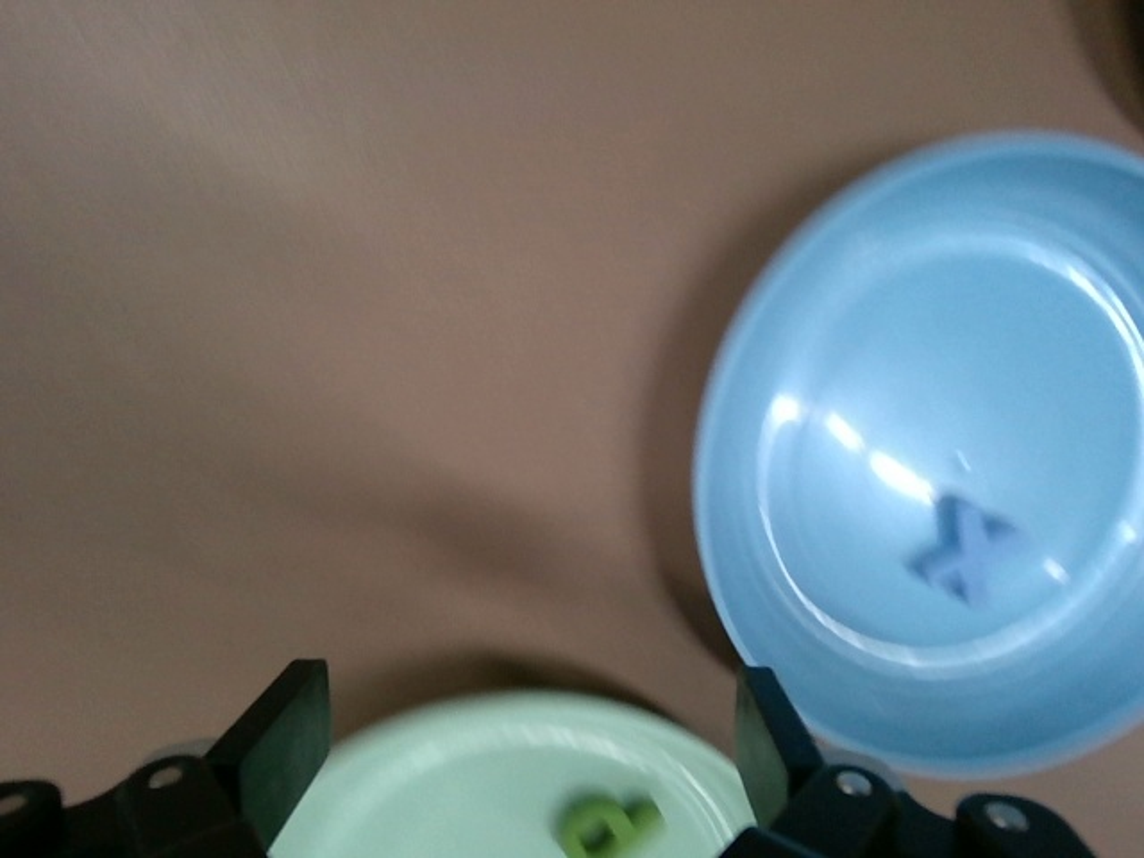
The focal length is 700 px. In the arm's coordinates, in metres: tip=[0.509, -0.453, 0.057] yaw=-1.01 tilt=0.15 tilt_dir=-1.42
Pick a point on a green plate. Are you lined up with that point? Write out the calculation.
Green plate: at (497, 776)
Spot straight below the gripper: (519, 600)
Gap right in the picture ≈ -0.010 m
Gap up in the picture ≈ -0.059 m
Picture right, in the arm's axes = (cos(yaw), sin(yaw)) = (cos(-1.01), sin(-1.01)) = (0.532, -0.847)
Picture up, in the arm's axes = (-sin(yaw), cos(yaw)) = (0.847, 0.532)
Move = gap right * picture right + gap up * picture up = -0.010 * (0.532, -0.847) + (-0.059) * (0.847, 0.532) = (-0.055, -0.023) m
New position = tip + move = (0.509, -0.453) + (-0.055, -0.023) = (0.454, -0.476) m
Length of the move = sqrt((-0.055)^2 + (-0.023)^2) = 0.060 m
Lined up (within 0.02 m)? 0.060 >= 0.02, so no
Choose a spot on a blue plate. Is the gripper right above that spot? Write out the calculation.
Blue plate: at (919, 465)
Spot straight below the gripper: (519, 600)
Gap right in the picture ≈ 0.132 m
Gap up in the picture ≈ 0.041 m
Picture right, in the arm's axes = (cos(yaw), sin(yaw)) = (cos(-1.01), sin(-1.01)) = (0.532, -0.847)
Picture up, in the arm's axes = (-sin(yaw), cos(yaw)) = (0.847, 0.532)
Move = gap right * picture right + gap up * picture up = 0.132 * (0.532, -0.847) + 0.041 * (0.847, 0.532) = (0.105, -0.090) m
New position = tip + move = (0.509, -0.453) + (0.105, -0.090) = (0.614, -0.543) m
Length of the move = sqrt(0.105^2 + (-0.090)^2) = 0.138 m
Lined up (within 0.02 m)? 0.138 >= 0.02, so no
